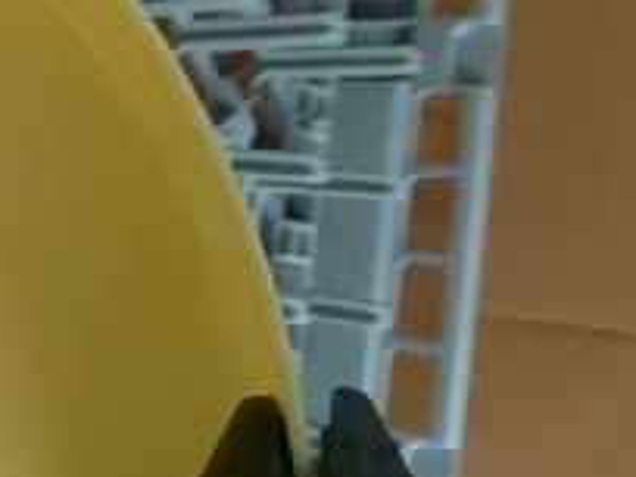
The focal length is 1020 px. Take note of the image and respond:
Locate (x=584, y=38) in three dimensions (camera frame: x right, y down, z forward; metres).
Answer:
(0.153, -0.115, 0.578)

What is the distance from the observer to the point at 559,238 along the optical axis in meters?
0.577

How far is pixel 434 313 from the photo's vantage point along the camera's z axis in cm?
45.6

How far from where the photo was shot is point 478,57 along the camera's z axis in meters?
0.457

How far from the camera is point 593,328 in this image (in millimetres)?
562

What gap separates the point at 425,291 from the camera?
46.0 cm

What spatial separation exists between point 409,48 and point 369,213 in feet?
0.261

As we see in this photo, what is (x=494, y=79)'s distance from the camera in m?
0.455

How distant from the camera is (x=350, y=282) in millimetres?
478

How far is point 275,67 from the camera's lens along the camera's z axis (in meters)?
0.466

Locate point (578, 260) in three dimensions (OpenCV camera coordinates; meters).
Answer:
(0.143, 0.011, 0.570)

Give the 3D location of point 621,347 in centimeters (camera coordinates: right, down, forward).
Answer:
(16.0, 5.6, 55.1)

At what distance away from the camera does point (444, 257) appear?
455mm
